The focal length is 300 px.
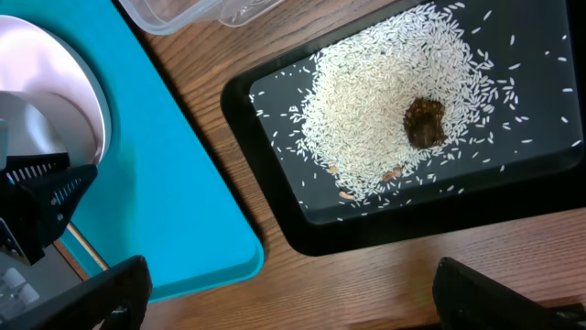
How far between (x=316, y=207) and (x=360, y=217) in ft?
0.15

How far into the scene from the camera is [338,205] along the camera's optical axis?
31.2 cm

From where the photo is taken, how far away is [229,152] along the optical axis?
0.32 metres

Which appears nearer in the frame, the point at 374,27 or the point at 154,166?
the point at 374,27

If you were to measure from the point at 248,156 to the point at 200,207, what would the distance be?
4.68 inches

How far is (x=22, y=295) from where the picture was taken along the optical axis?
421 millimetres

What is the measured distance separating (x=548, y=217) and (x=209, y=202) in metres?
0.34

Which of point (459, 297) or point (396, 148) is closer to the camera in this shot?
point (459, 297)

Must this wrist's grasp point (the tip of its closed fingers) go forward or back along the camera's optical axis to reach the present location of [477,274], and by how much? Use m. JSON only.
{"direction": "back", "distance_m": 0.017}

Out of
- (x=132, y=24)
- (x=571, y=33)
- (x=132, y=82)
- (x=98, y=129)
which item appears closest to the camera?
(x=571, y=33)

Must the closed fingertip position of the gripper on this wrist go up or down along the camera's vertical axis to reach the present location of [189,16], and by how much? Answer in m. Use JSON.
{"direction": "up", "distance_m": 0.120}

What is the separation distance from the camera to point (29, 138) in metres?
0.35

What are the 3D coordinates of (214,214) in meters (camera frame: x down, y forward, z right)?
(0.062, 0.359, -0.091)

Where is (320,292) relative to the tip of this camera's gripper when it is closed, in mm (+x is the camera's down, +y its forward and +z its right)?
(126, 274, 37)

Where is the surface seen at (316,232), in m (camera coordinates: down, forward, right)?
(0.075, 0.324, 0.028)

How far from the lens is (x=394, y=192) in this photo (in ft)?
0.95

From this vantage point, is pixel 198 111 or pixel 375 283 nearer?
pixel 198 111

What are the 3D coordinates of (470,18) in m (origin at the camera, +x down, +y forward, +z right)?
(-0.108, 0.219, 0.134)

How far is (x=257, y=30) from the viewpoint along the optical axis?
0.26 m

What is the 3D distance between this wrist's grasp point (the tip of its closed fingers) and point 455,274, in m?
0.05

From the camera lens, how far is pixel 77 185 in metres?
0.30

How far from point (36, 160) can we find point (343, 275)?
0.35m

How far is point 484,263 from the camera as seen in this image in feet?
0.98

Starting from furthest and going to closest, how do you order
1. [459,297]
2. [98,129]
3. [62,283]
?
[62,283] > [98,129] > [459,297]

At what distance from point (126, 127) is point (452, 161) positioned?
343 millimetres

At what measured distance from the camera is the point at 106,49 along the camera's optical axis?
1.002ft

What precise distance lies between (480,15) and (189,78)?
0.25m
